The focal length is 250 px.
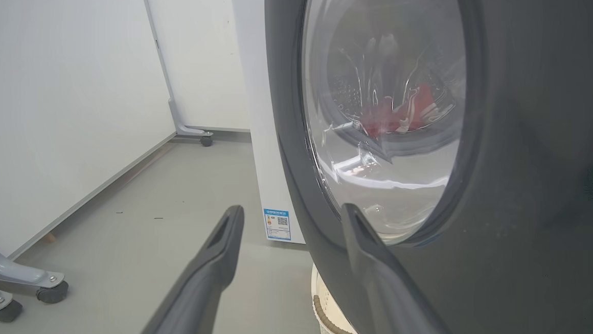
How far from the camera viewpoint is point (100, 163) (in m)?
0.801

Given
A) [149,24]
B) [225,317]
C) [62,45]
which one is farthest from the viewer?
[149,24]

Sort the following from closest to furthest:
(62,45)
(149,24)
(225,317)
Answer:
(225,317) < (62,45) < (149,24)

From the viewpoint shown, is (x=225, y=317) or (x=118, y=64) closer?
(x=225, y=317)

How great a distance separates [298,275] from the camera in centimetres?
55.1

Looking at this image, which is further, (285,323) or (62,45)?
(62,45)

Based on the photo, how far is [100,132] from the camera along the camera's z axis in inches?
31.68

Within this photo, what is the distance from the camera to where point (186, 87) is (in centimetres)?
107.9

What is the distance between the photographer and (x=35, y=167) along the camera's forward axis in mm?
621

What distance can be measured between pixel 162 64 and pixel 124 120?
1.005 feet

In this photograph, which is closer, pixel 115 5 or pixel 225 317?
pixel 225 317

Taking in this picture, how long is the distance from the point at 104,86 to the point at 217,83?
0.396 m

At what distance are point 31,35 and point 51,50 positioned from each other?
5.5cm

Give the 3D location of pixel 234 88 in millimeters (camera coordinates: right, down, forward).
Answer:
(-254, -320, 1042)

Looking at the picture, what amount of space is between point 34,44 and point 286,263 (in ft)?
2.744

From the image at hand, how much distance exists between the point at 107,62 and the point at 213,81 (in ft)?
1.204

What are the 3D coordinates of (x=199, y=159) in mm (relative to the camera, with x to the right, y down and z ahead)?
(-369, -29, 944)

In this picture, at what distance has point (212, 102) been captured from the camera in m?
1.089

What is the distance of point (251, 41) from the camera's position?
0.426 meters

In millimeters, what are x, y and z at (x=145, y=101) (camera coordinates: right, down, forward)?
(-595, -259, 982)

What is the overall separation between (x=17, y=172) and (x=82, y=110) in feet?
0.841

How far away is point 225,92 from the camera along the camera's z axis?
41.55 inches

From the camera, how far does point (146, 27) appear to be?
3.131 feet
